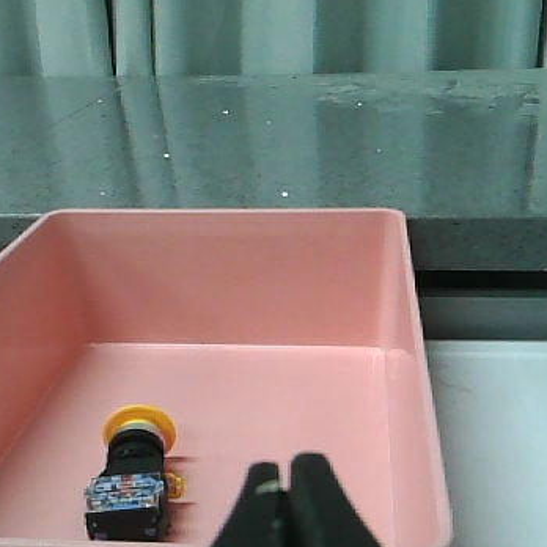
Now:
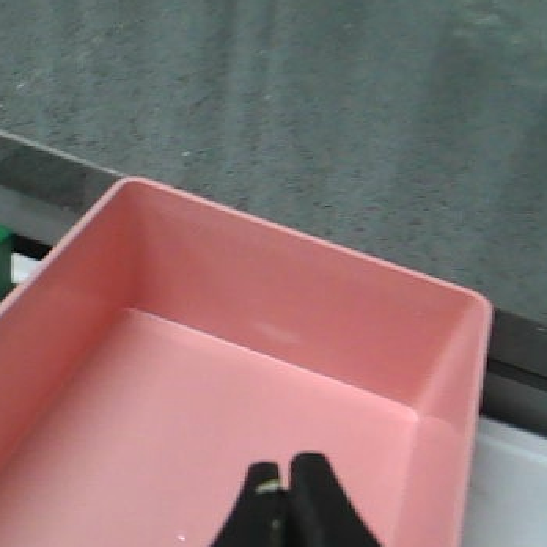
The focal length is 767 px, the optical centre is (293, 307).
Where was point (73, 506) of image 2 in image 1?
[69, 483]
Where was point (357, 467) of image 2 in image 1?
[336, 395]
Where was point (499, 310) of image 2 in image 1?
[412, 219]
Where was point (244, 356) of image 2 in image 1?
[205, 349]
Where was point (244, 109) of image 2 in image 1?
[149, 166]
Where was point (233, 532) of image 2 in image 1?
on the gripper
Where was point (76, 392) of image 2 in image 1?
[51, 408]
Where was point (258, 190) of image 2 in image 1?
[175, 202]
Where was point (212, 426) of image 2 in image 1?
[190, 400]
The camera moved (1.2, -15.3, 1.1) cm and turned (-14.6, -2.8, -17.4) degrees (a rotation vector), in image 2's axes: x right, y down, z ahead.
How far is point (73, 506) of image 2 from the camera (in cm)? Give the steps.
Match in image 1: (69, 483)
Lens distortion: small
With the camera's turn undone = (69, 483) rotated by (14.6, 2.8, 17.4) degrees = (100, 220)
Parallax in y = 220 - 506 = -286 px
Pixels from centre = 220 - 307 = -87 px
Depth = (focal length * move down - pixels from centre * move ahead) / parallax = (767 * (-15.3) - (-87) * 1.1) / (-286) = (-11735.1 - (-95.7)) / (-286) = -11639.4 / (-286) = 40.7 cm
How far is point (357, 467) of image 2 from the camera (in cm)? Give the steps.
Match in image 1: (336, 395)
Lens distortion: small
With the camera's turn undone = (336, 395) rotated by (14.6, 2.8, 17.4) degrees = (375, 216)
Parallax in y = 216 - 467 = -251 px
Pixels from centre = 216 - 307 = -91 px
Depth = (focal length * move down - pixels from centre * move ahead) / parallax = (767 * (-15.3) - (-91) * 1.1) / (-251) = (-11735.1 - (-100.1)) / (-251) = -11635 / (-251) = 46.4 cm
